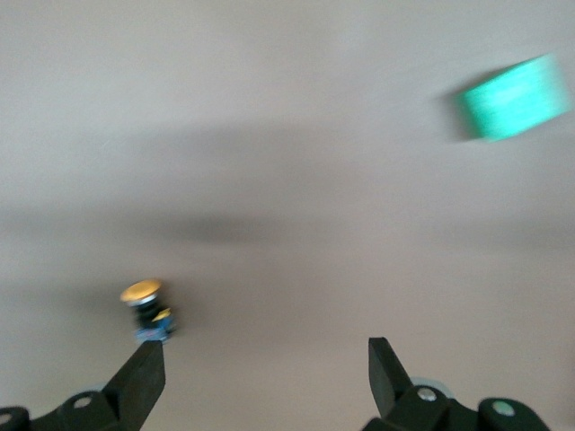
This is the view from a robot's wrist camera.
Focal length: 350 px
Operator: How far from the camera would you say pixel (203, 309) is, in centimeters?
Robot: 43.8 centimeters
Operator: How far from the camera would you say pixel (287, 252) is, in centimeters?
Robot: 39.8 centimeters
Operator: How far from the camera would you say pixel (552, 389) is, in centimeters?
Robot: 39.4 centimeters
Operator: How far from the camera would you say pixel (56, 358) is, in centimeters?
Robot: 49.8 centimeters
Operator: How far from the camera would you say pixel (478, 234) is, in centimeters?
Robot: 35.9 centimeters
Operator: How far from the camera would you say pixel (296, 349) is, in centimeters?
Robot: 43.3 centimeters
